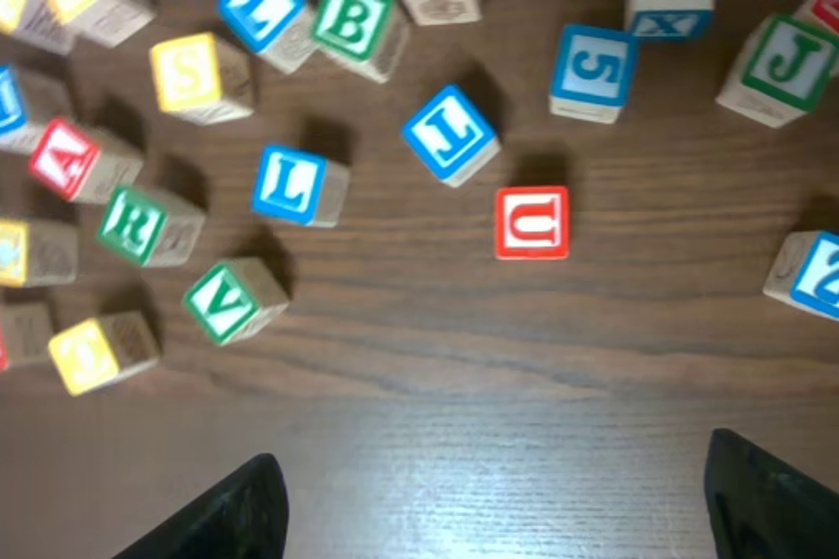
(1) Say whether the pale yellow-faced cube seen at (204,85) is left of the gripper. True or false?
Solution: true
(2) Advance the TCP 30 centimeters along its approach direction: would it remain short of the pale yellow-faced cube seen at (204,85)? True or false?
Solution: false
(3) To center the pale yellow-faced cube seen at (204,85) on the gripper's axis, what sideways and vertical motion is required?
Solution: 12.6 centimeters to the left; 5.8 centimeters up
